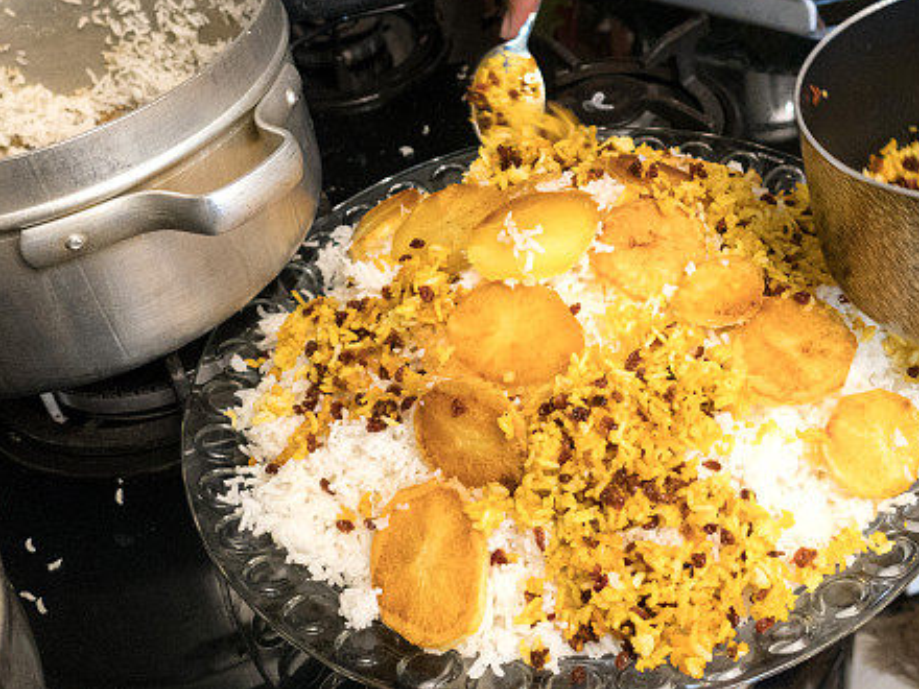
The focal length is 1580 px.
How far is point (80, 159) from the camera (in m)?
0.683
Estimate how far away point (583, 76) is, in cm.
99.6
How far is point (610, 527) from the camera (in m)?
0.669
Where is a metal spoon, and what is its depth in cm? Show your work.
Position in the image: (510, 53)
Endpoints: (475, 132), (535, 11)
Size in the image = √((535 - 475)² + (132 - 11)²) = 135 px
Actual size ≈ 7.8 cm
Depth = focal length · actual size / size in the image = 1580 · 7.8 / 135 = 91.3 cm
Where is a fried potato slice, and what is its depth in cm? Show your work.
Position in the image: (429, 566)
Endpoints: (422, 483), (435, 646)
Size in the image = √((435 - 422)² + (646 - 483)²) = 164 px
Actual size ≈ 6.9 cm
Depth = focal length · actual size / size in the image = 1580 · 6.9 / 164 = 66.5 cm
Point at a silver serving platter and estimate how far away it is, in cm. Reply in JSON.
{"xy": [567, 677], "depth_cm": 64.7}
